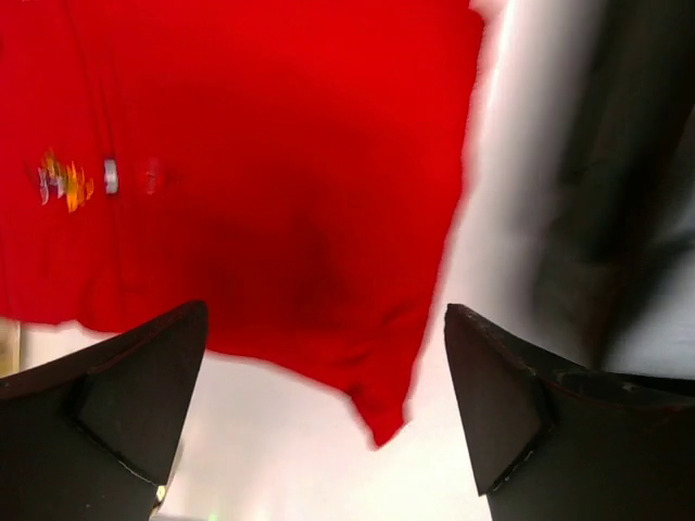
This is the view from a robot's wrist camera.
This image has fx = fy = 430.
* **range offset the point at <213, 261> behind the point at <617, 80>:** 7 cm
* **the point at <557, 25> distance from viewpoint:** 23 cm
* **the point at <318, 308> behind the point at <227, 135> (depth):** 5 cm
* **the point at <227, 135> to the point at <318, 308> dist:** 12 cm
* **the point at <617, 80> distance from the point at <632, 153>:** 4 cm
